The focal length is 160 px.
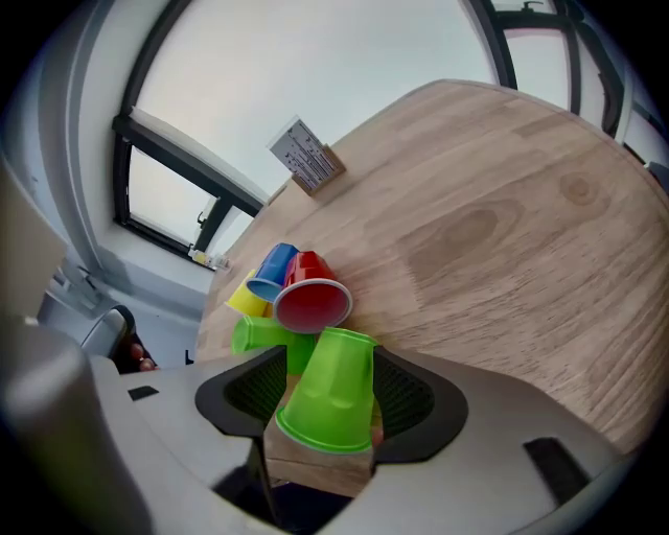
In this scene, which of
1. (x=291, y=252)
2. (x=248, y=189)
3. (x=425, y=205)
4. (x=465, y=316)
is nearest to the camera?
(x=465, y=316)

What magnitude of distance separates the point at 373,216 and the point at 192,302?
2.02 m

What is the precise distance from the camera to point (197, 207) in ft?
2.92

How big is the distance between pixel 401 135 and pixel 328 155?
0.14 metres

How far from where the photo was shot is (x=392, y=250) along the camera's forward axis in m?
0.16

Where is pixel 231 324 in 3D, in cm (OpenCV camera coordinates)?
(-26.2, 14.6, 36.4)

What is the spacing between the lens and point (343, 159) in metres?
0.32

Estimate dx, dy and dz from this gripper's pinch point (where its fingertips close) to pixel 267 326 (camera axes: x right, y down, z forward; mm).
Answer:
(-56, 4, 39)

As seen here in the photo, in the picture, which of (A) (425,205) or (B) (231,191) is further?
(B) (231,191)

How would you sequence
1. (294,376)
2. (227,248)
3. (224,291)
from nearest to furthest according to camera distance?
1. (294,376)
2. (224,291)
3. (227,248)

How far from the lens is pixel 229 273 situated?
22.56 inches

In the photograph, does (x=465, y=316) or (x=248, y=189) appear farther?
(x=248, y=189)

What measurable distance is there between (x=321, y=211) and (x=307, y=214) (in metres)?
0.04

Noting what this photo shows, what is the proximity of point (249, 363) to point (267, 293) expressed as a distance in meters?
0.17

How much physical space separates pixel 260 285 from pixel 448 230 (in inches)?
9.22

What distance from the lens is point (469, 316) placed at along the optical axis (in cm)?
9.1

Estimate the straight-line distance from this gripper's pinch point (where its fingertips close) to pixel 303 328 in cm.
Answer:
4.8

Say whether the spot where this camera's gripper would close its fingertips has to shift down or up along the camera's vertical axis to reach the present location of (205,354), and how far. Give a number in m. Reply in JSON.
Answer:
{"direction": "down", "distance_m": 0.272}

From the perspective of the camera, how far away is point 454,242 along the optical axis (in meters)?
0.12

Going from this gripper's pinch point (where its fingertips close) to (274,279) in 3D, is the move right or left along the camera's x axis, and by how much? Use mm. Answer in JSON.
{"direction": "left", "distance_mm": 61}

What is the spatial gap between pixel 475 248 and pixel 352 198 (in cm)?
18.4

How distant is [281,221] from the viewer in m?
0.40

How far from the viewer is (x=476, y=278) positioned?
0.10 m

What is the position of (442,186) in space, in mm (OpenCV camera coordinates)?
(123, -92, 142)

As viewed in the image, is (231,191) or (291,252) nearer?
(291,252)

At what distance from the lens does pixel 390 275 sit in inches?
5.81

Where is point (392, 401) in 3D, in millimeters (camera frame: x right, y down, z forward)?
(31, 67, 63)
